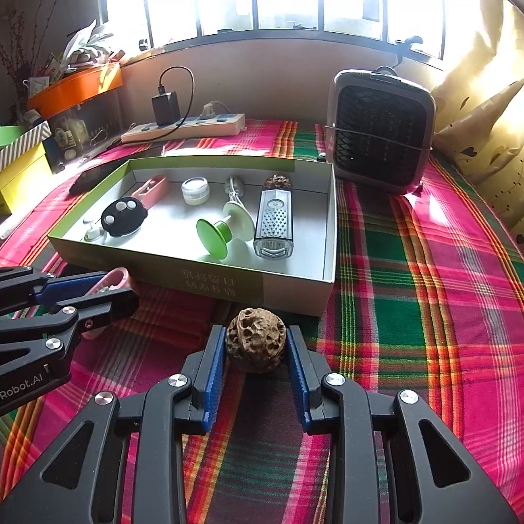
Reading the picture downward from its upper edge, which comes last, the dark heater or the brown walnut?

The brown walnut.

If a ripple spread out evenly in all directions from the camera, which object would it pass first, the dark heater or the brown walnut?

The brown walnut.

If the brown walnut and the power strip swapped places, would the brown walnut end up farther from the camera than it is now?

Yes.

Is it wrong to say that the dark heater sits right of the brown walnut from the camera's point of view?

No.

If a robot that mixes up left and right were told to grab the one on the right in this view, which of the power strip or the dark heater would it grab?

The power strip.

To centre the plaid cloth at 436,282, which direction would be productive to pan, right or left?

Right.

